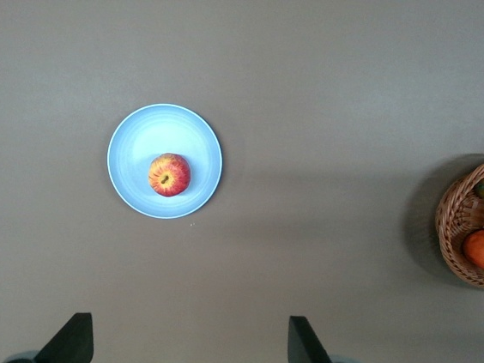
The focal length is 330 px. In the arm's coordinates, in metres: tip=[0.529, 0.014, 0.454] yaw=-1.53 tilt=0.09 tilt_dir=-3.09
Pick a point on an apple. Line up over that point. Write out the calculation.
Apple: at (170, 169)
Spot straight below the gripper: (206, 200)
Gap right in the image ≈ -0.056 m
Gap up in the image ≈ 0.058 m
Image right, in the arm's axes = (cos(yaw), sin(yaw)) = (cos(-1.53), sin(-1.53)) = (0.041, -0.999)
Image up, in the arm's axes = (-sin(yaw), cos(yaw)) = (0.999, 0.041)
Move = gap right * image right + gap up * image up = -0.056 * (0.041, -0.999) + 0.058 * (0.999, 0.041) = (0.056, 0.058) m
Target = tip + move = (0.529, 0.014) + (0.056, 0.058) = (0.585, 0.072) m
Length of the move = sqrt(0.056^2 + 0.058^2) = 0.081 m
Lined up before moving (within 0.02 m)? 0.081 >= 0.02, so no
